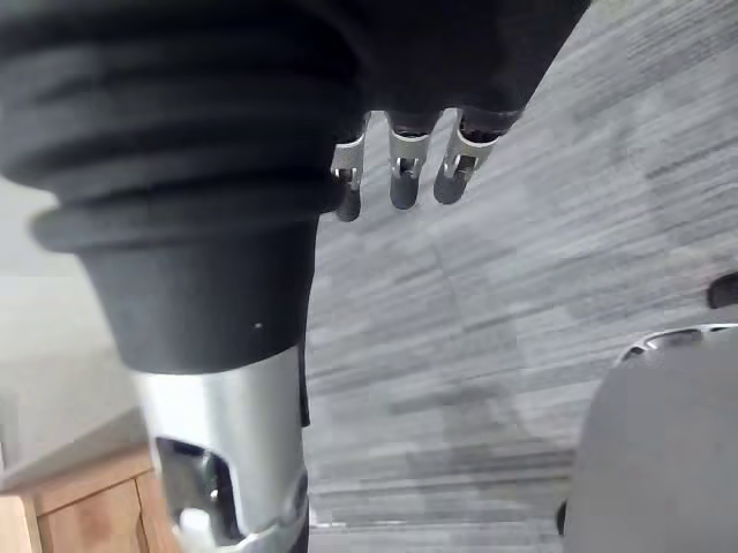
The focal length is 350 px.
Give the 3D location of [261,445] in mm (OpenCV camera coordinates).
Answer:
(-17, 27, 61)

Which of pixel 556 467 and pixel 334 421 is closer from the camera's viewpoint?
pixel 556 467

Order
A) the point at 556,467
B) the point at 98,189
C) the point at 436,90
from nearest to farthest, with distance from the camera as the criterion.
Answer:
the point at 98,189 → the point at 436,90 → the point at 556,467

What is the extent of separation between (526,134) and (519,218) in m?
0.136

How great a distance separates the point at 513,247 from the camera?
58.3 centimetres

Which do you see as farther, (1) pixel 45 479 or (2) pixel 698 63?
(1) pixel 45 479

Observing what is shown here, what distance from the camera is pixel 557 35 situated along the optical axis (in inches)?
2.69

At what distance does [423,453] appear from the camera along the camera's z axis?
26.70 inches

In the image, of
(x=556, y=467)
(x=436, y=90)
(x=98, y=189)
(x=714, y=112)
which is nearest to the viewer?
(x=98, y=189)

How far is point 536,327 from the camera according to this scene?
56.1cm

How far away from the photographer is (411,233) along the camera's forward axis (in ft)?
2.300

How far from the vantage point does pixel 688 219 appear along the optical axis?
1.497 ft

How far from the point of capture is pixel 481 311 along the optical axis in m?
0.614

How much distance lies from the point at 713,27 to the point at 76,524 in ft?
4.843

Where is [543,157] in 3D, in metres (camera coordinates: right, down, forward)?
(0.291, -0.207, 0.558)

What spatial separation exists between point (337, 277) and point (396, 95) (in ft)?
2.454

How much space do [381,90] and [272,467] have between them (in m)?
0.073

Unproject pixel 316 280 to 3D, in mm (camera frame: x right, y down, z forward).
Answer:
(-105, -18, 857)

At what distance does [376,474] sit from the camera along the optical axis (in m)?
0.745

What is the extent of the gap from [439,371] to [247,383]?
0.641 meters

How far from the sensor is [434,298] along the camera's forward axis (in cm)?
66.9

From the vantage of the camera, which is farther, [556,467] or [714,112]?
[556,467]

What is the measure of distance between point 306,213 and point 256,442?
4.0 centimetres
